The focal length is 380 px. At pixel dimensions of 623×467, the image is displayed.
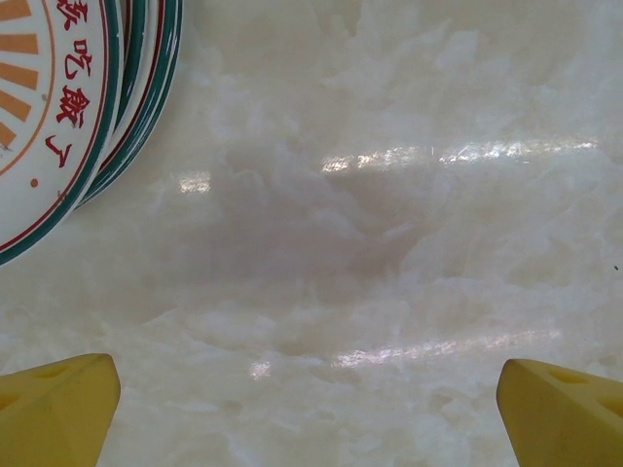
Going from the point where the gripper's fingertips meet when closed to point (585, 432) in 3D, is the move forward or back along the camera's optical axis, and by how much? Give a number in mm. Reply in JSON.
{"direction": "back", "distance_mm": 27}

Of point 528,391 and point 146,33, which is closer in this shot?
point 528,391

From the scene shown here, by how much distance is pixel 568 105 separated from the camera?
0.175m

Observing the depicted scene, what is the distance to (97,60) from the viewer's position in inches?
5.09

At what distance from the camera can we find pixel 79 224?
187 millimetres

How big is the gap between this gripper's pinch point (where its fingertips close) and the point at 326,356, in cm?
12.2

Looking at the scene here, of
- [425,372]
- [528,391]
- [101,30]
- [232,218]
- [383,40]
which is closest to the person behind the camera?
[528,391]

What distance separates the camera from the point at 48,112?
139 mm

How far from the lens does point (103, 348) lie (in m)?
0.207

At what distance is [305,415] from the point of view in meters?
0.222

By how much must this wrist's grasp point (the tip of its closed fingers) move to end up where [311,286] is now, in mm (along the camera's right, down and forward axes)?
(2, -8, 105)

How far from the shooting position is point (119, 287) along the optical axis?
19.7cm

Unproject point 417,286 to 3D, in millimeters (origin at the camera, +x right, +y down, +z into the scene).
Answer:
(59, 26, 200)

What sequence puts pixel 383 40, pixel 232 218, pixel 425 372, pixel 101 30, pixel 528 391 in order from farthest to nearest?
pixel 425 372 > pixel 232 218 > pixel 383 40 > pixel 101 30 > pixel 528 391

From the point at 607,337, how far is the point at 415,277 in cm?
11.7

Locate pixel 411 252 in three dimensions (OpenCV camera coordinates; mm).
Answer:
(54, 8, 194)

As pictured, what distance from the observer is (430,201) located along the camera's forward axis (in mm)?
187

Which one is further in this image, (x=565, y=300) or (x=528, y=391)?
(x=565, y=300)

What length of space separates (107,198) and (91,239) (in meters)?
0.024

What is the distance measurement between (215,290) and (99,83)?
0.108 metres

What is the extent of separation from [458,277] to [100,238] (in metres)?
0.183

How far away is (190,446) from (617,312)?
10.02 inches

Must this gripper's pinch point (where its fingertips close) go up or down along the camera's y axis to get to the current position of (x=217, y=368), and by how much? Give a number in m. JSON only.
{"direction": "down", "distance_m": 0.039}

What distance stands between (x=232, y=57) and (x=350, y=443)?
0.220m

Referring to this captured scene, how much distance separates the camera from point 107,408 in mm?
91

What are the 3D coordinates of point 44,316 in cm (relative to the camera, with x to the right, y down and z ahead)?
(-13.9, 4.3, 20.1)

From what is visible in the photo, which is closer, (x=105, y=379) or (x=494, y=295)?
(x=105, y=379)
